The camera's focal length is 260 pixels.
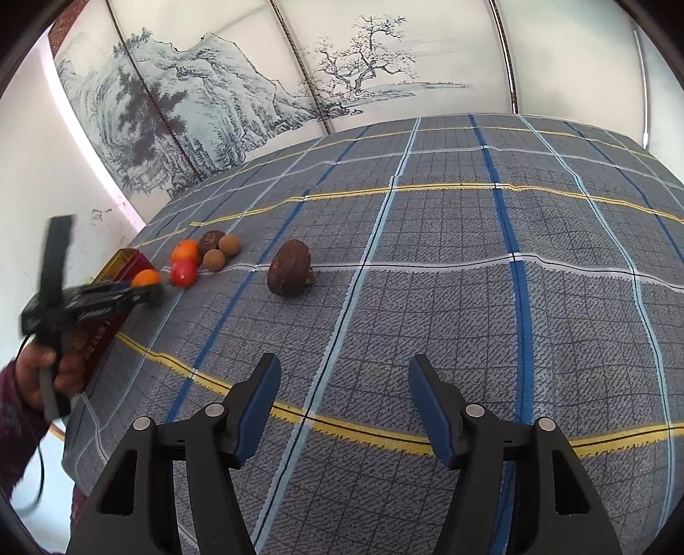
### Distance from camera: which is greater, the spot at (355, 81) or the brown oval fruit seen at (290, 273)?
spot at (355, 81)

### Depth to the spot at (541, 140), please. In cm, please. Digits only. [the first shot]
25.2

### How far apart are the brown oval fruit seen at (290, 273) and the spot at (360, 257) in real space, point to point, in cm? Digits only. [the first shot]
5.5

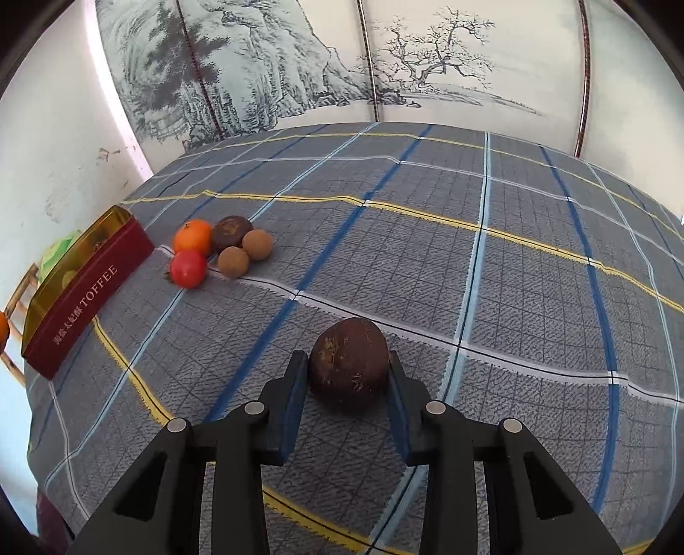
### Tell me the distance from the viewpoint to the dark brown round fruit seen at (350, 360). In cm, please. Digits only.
10.2

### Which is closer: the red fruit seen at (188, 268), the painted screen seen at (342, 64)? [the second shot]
red fruit

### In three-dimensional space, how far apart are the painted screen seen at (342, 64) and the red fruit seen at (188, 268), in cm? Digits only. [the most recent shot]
58.3

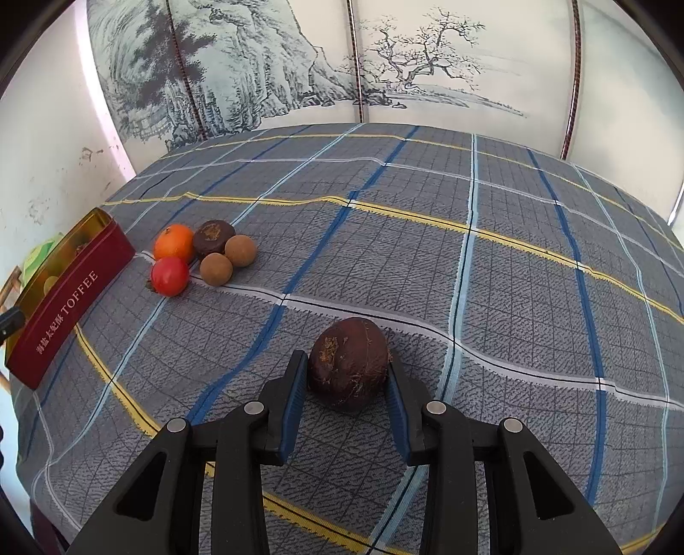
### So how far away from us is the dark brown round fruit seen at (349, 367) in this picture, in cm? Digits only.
10.1

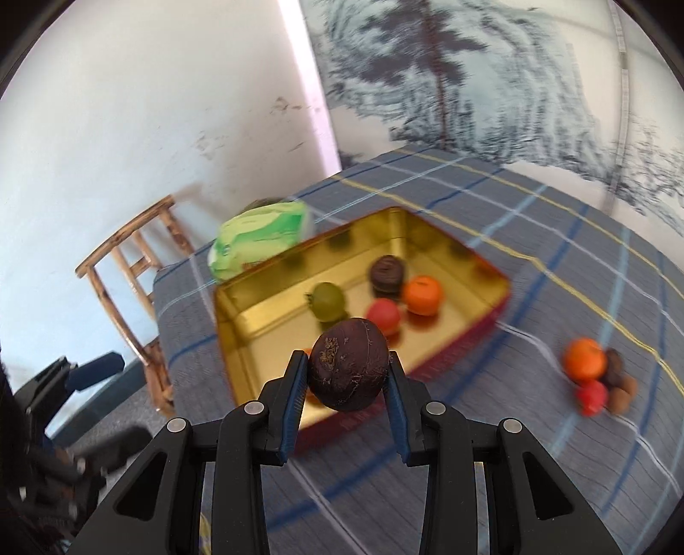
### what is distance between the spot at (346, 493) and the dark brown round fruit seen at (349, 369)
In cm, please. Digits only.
12.1

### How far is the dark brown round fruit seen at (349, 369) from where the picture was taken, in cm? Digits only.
10.1

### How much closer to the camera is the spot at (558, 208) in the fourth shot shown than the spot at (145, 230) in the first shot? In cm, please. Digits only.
25.2

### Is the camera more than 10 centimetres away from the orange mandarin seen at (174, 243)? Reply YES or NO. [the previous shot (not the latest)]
YES

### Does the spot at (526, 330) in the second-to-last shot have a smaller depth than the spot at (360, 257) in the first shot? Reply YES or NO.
YES

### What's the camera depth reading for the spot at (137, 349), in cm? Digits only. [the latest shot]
61.9

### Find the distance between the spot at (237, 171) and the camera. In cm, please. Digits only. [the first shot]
55.9

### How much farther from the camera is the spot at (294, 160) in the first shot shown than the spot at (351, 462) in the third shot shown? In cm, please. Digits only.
33.9

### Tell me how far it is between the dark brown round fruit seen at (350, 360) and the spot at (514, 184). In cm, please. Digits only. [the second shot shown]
26.9

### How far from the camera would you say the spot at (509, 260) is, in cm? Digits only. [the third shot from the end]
16.1

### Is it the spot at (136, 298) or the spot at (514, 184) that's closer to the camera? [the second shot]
spot at (136, 298)

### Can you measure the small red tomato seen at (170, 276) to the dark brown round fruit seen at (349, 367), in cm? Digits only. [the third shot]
14.8

